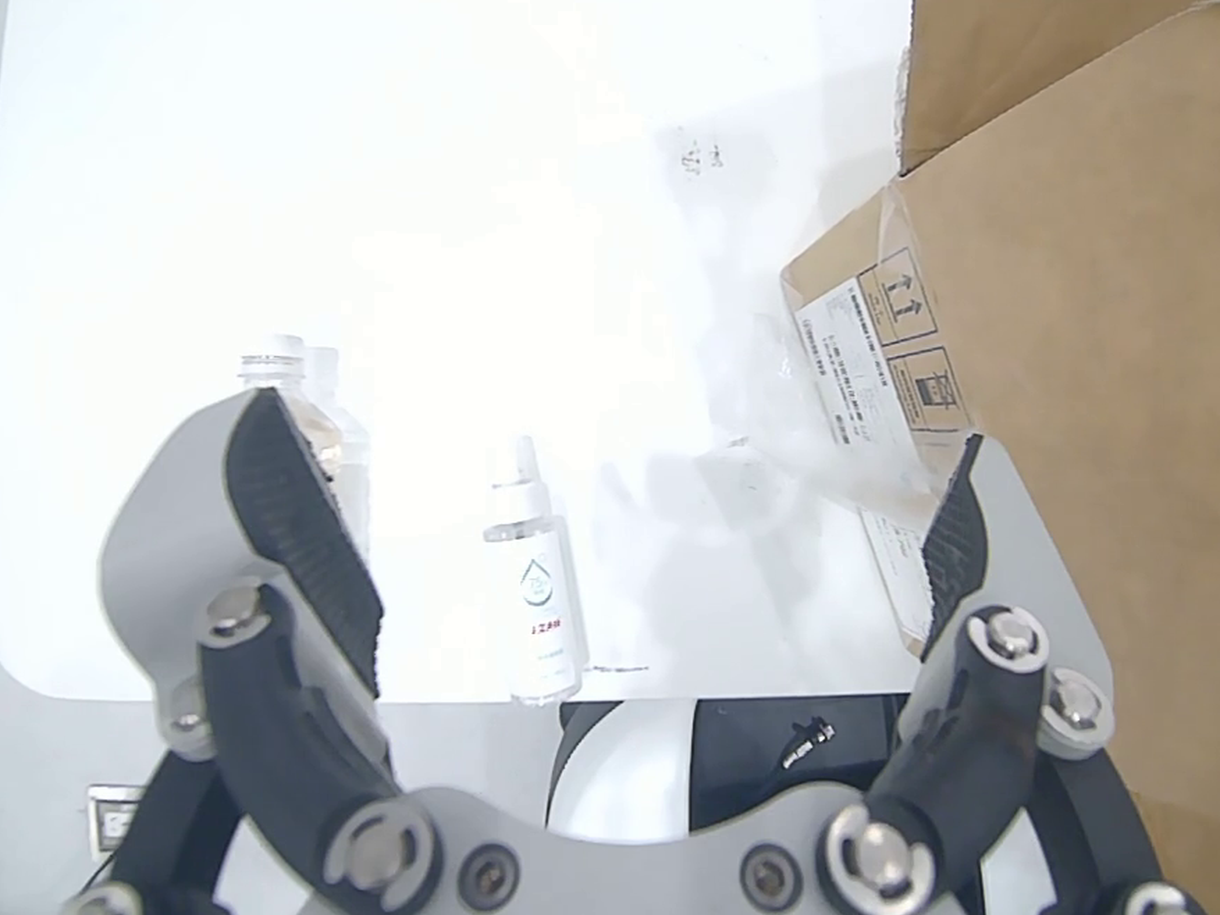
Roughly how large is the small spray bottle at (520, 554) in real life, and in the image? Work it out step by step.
Real size ≈ 13.3 cm
Edges: (500, 450), (549, 704)
Size in the image = √((549 − 500)² + (704 − 450)²) = 259 px
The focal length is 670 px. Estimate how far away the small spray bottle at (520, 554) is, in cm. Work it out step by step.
Depth = focal length × real size ÷ size in the image = 670 × 13.3 ÷ 259 = 34.4 cm
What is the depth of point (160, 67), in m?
0.37
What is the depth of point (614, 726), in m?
0.77
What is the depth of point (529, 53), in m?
0.38
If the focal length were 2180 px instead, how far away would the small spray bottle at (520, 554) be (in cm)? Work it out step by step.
Depth = focal length × real size ÷ size in the image = 2180 × 13.3 ÷ 259 = 111.9 cm
